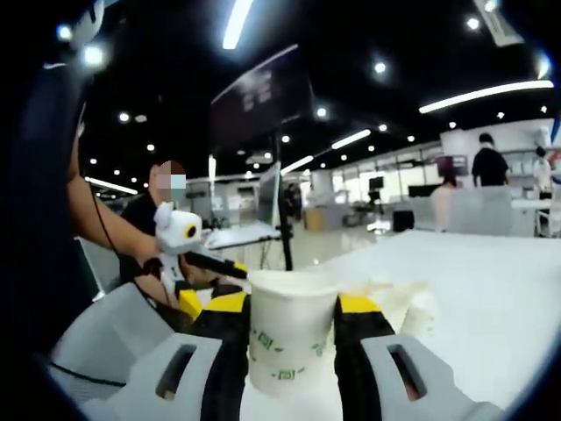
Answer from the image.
range to the spot at <399, 147> ... 4.50 m
range to the spot at <395, 217> ... 3.88 m
range to the spot at <274, 111> ... 0.60 m
range to the spot at <344, 303> ... 0.09 m
range to the spot at <381, 196> ... 4.74 m
range to the spot at <420, 330> ... 0.19 m
the spot at <271, 340> distance from viewpoint ... 0.08 m
Euclidean the spot at <395, 217>–the spot at <271, 340> ... 4.55 m
